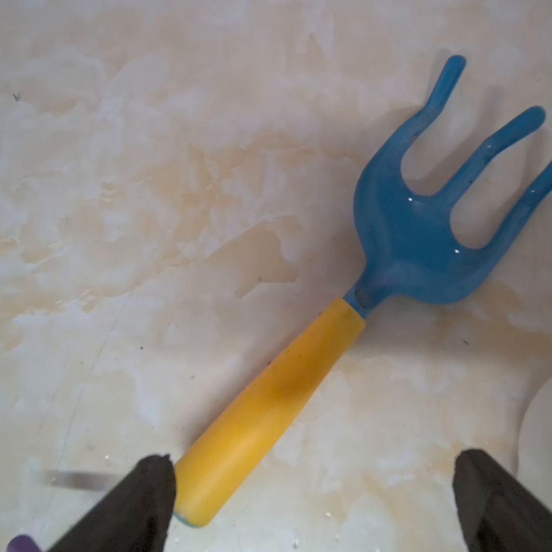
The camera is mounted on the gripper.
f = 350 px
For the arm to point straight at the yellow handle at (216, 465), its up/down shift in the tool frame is 3.3 cm down.
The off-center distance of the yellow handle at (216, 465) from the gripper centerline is 3.8 cm left.
